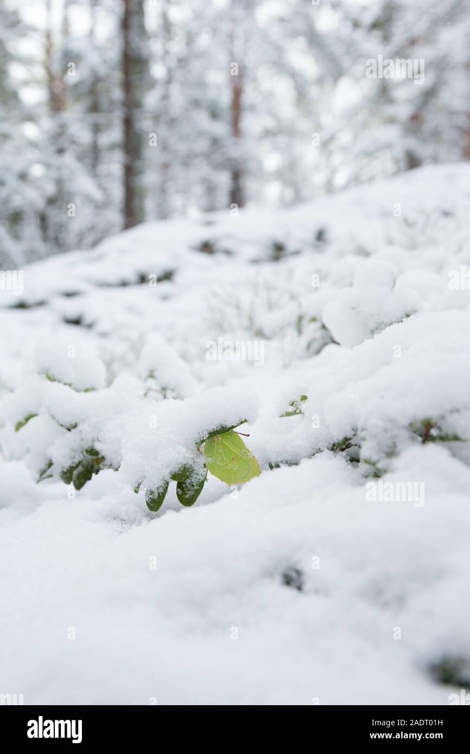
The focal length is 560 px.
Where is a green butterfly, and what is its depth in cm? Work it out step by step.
Pixel: (230, 458)
Edges: (208, 437), (251, 478)
Size in pixels = √((251 − 208)² + (478 − 437)²) = 59 px
Physical size ≈ 3.0 cm
Depth = focal length × physical size ÷ size in pixels = 560 × 3.0 ÷ 59 = 28.5 cm
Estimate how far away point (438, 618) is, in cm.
19.9
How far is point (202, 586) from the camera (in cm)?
23.1
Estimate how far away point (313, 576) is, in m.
0.225
